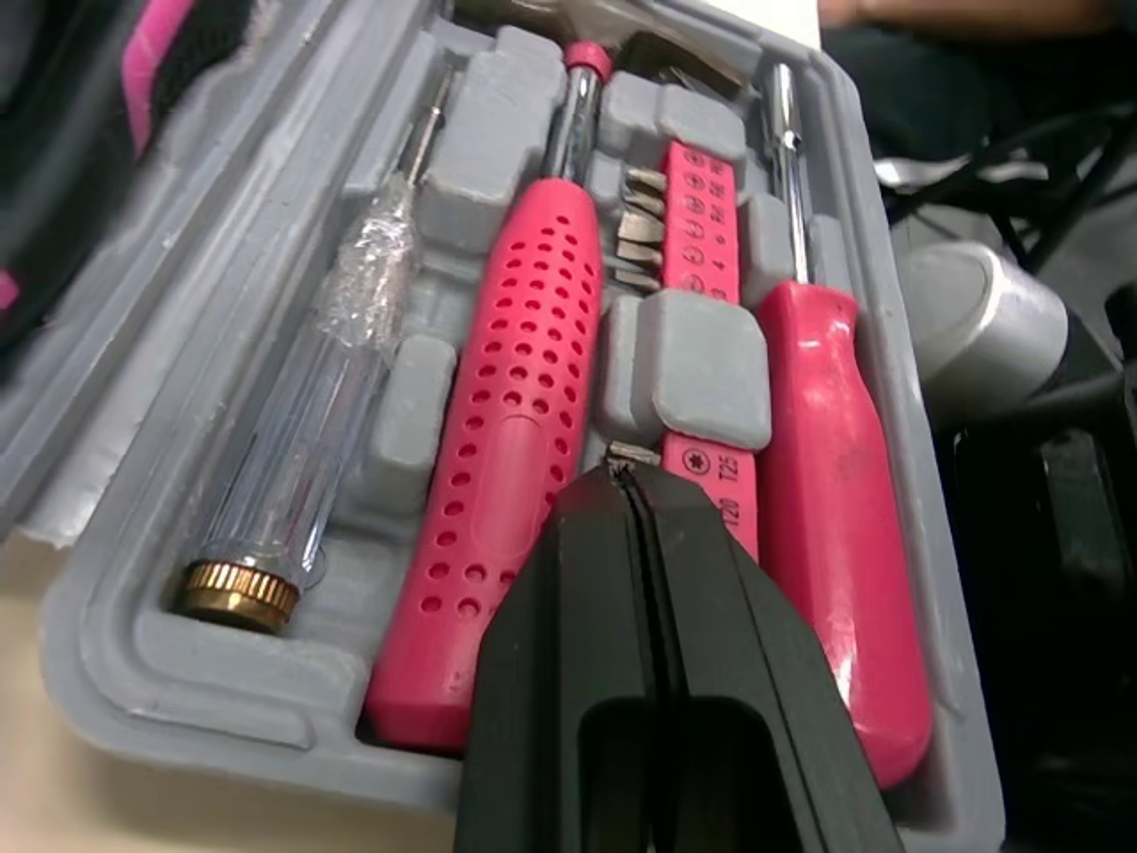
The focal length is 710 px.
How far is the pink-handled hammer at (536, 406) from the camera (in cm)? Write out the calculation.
Physical size ≈ 2.1 cm
Endpoints: (453, 383), (586, 420)
Size in the image = sqrt((586 - 453)^2 + (420 - 383)^2) = 138 px
Distance from the camera = focal length * physical size / size in the image = 710 * 2.1 / 138 = 10.8 cm
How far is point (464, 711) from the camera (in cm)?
7.6
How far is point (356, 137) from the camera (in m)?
0.123
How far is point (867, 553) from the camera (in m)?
0.097
